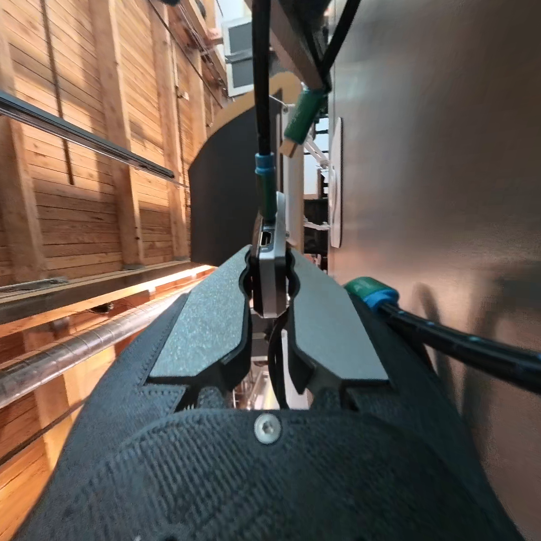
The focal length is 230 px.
[request] What's the depth to pixel x=388, y=135, in metres?
[reply] 0.16 meters
[request] Find the distance between pixel x=494, y=90 and the camera. Give it in metres.
[reply] 0.07 meters
[request] farther from camera: pixel x=490, y=189 or pixel x=48, y=47?
[reply] Pixel x=48, y=47
[request] Camera-to-pixel x=306, y=179 range, in metres?
[reply] 3.64 meters
[request] Is pixel x=77, y=184 at a shallower depth than pixel x=2, y=218?
[reply] No
[request] Please determine how far apart pixel x=490, y=189 and pixel x=306, y=179 are. Give it in metres.
[reply] 3.87 meters
[request] Distance between pixel x=494, y=90 and pixel x=48, y=47 please
Give it in metres.
[reply] 4.10 meters
